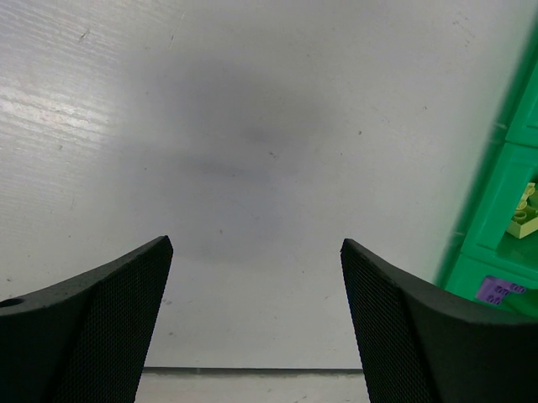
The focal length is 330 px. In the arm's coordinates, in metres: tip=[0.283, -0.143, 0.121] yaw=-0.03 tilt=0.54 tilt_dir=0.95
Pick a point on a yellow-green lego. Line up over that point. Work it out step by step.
Yellow-green lego: pixel (524, 218)
Spot straight below the gripper: (214, 165)
Gap right in the image ≈ 0.325 m
Gap up in the image ≈ -0.081 m
Image right, in the arm's axes = (cos(yaw), sin(yaw)) = (cos(-0.03), sin(-0.03)) = (1.000, -0.030)
Image up, in the arm's axes = (-sin(yaw), cos(yaw)) = (0.030, 1.000)
Move = gap right * image right + gap up * image up = 0.325 * (1.000, -0.030) + (-0.081) * (0.030, 1.000) = (0.323, -0.091) m
Goal = tip + move = (0.283, -0.143) + (0.323, -0.091) = (0.606, -0.234) m
Length of the move = sqrt(0.323^2 + (-0.091)^2) = 0.336 m
Lined up before the move (within 0.02 m)? 0.336 >= 0.02, so no
